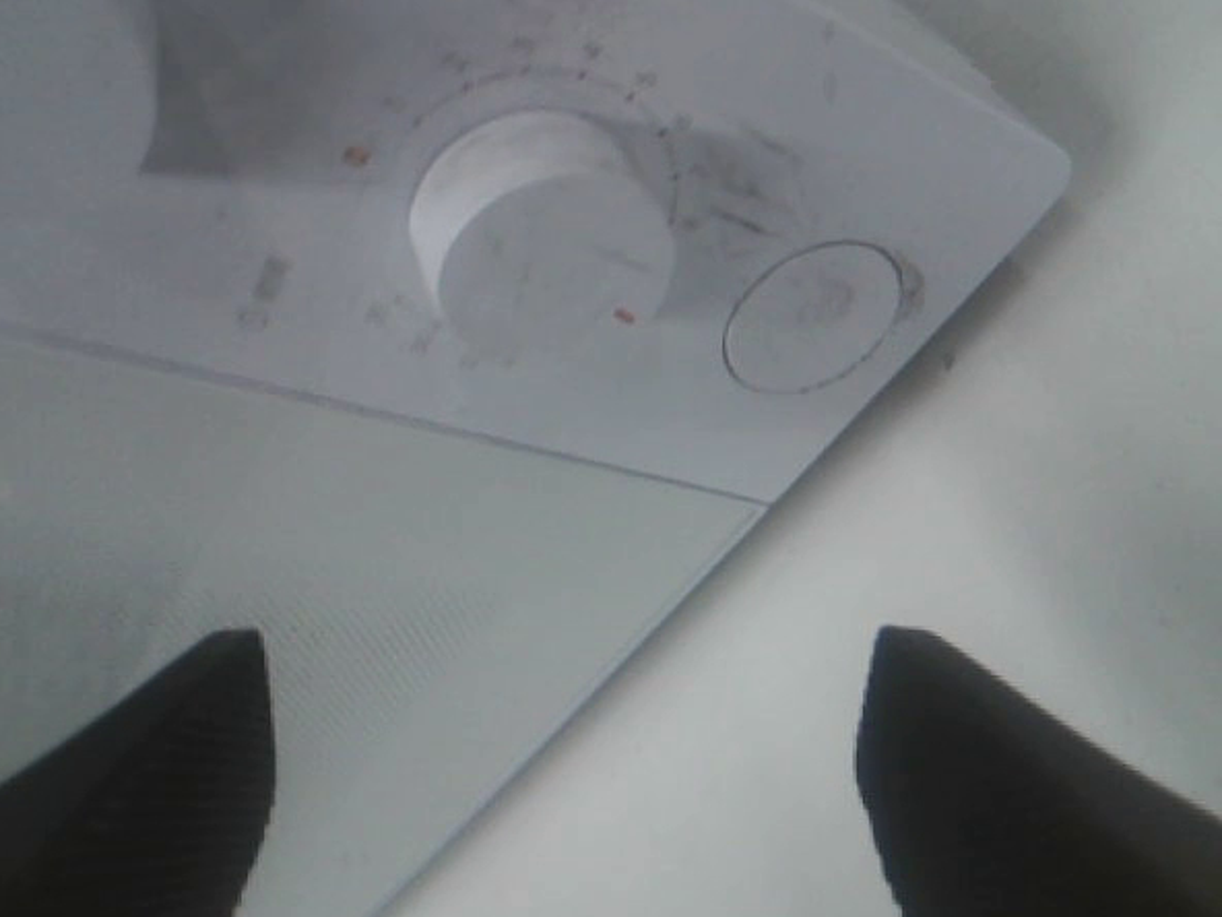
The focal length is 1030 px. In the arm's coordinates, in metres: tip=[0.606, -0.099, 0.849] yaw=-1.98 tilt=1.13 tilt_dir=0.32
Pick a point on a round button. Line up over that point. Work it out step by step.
Round button: pixel (820, 310)
Spot straight below the gripper: (1075, 754)
Offset right in the picture ≈ -0.008 m
Offset up in the picture ≈ 0.076 m
Picture right, in the arm's axes = (cos(yaw), sin(yaw)) = (cos(-1.98), sin(-1.98)) = (-0.398, -0.917)
Picture up, in the arm's axes = (-sin(yaw), cos(yaw)) = (0.917, -0.398)
Move = offset right × picture right + offset up × picture up = -0.008 × (-0.398, -0.917) + 0.076 × (0.917, -0.398) = (0.073, -0.023) m
Target = tip + move = (0.606, -0.099) + (0.073, -0.023) = (0.679, -0.122) m
Length of the move = √(0.073² + (-0.023)²) = 0.077 m
Lined up before moving (within 0.02 m)? 0.077 ≥ 0.02, so no
